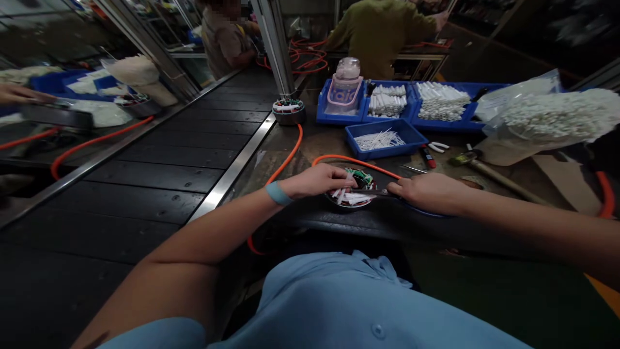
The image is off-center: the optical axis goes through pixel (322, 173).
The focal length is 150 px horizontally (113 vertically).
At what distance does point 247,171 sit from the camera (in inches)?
17.60

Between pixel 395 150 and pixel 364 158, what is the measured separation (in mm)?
90

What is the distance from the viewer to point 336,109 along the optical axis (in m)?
0.573

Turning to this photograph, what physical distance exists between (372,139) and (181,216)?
0.591 meters

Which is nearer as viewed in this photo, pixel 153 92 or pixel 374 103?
pixel 374 103

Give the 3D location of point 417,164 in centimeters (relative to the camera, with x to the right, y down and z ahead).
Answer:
(27.6, -3.4, 43.9)

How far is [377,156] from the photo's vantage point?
16.96 inches

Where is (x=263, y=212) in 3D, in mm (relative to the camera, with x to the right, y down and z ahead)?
(-86, 76, 224)

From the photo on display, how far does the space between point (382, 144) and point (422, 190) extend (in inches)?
11.81

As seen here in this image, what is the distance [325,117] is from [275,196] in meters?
0.443

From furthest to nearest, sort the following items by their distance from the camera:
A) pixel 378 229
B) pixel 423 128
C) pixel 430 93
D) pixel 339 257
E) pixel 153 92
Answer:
pixel 153 92
pixel 423 128
pixel 430 93
pixel 339 257
pixel 378 229

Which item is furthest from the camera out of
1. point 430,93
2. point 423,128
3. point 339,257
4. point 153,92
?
point 153,92

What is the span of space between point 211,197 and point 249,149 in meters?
0.230

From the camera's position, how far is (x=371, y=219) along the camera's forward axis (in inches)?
13.57

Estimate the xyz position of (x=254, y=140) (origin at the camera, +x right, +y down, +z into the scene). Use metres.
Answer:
(-0.235, -0.151, 0.533)

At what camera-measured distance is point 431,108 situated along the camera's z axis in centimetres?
46.3

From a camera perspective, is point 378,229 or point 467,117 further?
point 467,117

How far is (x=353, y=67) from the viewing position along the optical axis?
438 mm

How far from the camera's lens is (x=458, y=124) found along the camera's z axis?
1.590ft

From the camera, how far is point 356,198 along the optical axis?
0.296 meters

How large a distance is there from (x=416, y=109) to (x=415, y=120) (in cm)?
4.1

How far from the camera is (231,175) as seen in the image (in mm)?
444

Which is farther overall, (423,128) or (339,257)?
(423,128)
